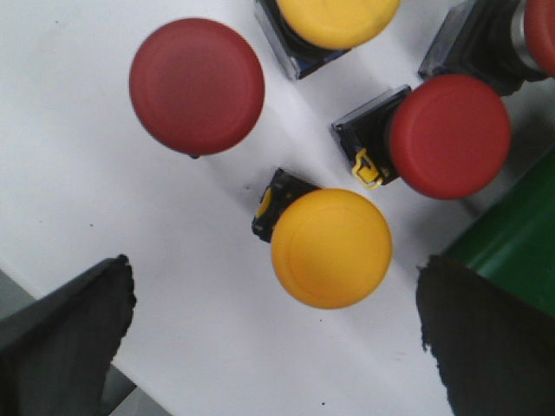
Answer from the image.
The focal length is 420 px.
how far away is the spot at pixel (142, 65) from the camera in this shot
Answer: 0.118 metres
Is the spot at pixel (89, 134) at less than 0.28 metres from the camera? Return a boolean.
Answer: true
The spot at pixel (439, 60) or the spot at pixel (476, 110), farther from camera?
Answer: the spot at pixel (439, 60)
Give me the depth of the spot at pixel (436, 231).
Answer: 0.215 metres
